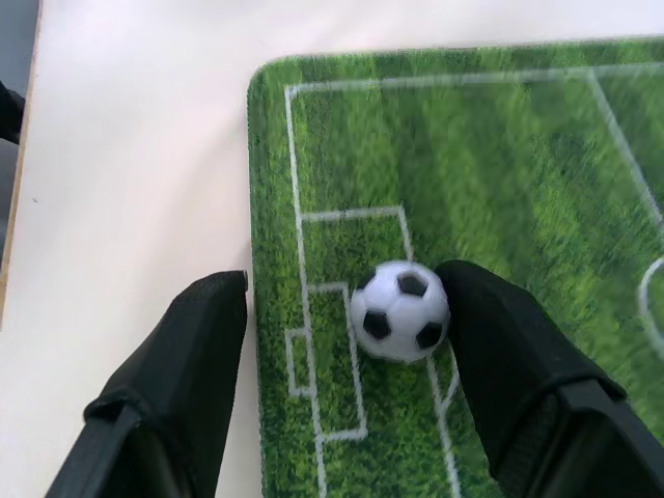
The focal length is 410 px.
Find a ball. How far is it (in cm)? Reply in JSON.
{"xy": [399, 310], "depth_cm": 8.6}
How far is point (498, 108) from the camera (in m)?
0.132
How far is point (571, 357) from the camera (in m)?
0.063
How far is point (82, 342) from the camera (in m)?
0.104
